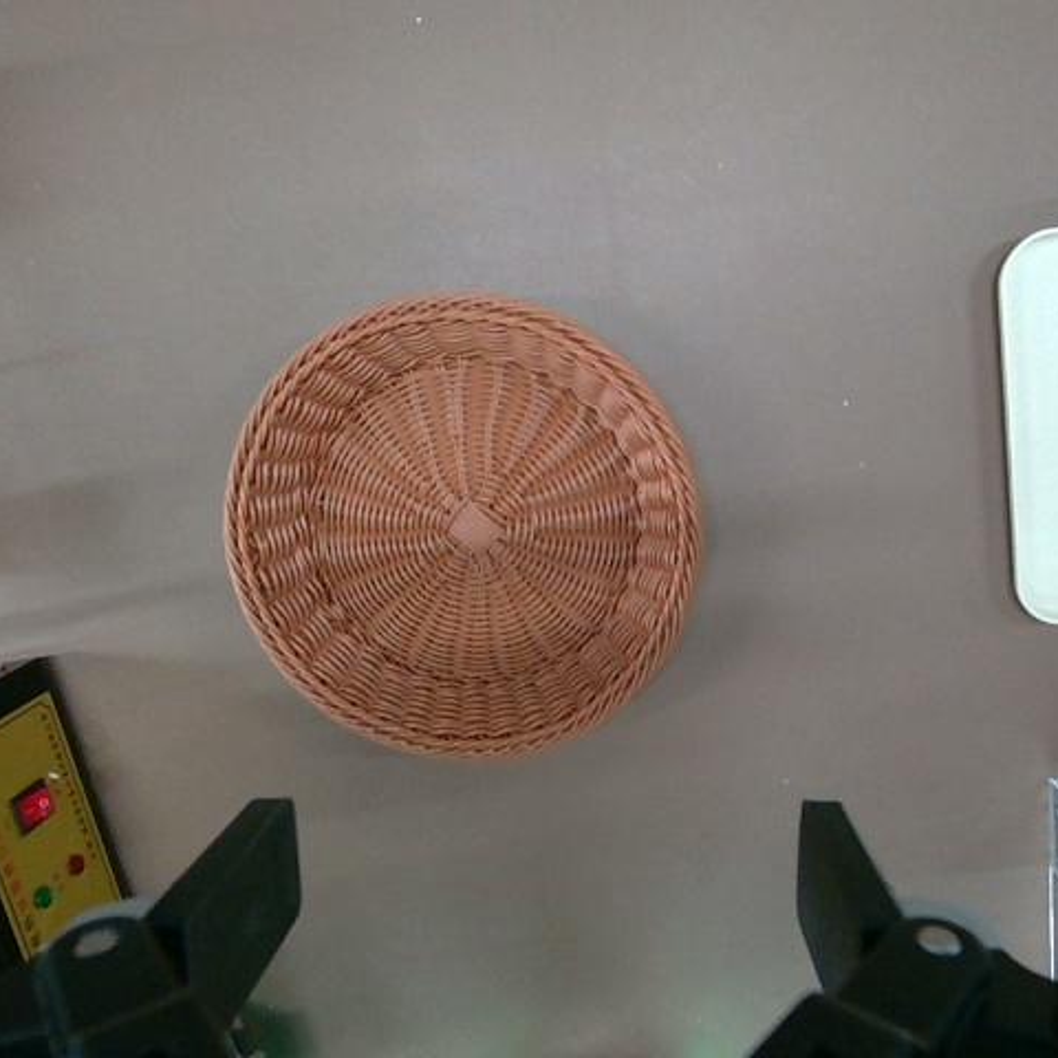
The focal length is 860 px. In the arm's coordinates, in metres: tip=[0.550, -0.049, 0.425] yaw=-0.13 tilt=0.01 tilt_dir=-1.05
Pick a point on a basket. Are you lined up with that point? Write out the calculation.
Basket: at (463, 508)
Spot straight below the gripper: (591, 510)
Error right in the image ~ -0.084 m
Error up in the image ~ 0.002 m
Image right, in the arm's axes = (cos(yaw), sin(yaw)) = (cos(-0.13), sin(-0.13)) = (0.992, -0.130)
Image up, in the arm's axes = (-sin(yaw), cos(yaw)) = (0.130, 0.992)
Move = error right * image right + error up * image up = -0.084 * (0.992, -0.130) + 0.002 * (0.130, 0.992) = (-0.083, 0.013) m
Target = tip + move = (0.550, -0.049) + (-0.083, 0.013) = (0.467, -0.036) m
Distance to move = sqrt((-0.083)**2 + 0.013**2) = 0.084 m
Lined up (within 0.02 m)? 0.084 >= 0.02, so no
